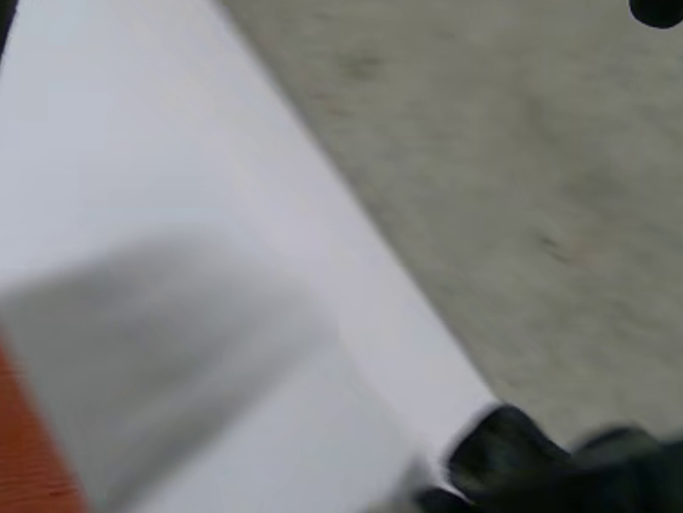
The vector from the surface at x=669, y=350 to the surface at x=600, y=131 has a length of 0.176m.
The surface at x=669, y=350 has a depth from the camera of 0.546m.
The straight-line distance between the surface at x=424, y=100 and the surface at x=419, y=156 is 0.044m.
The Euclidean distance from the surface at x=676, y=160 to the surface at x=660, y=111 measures 0.037m.
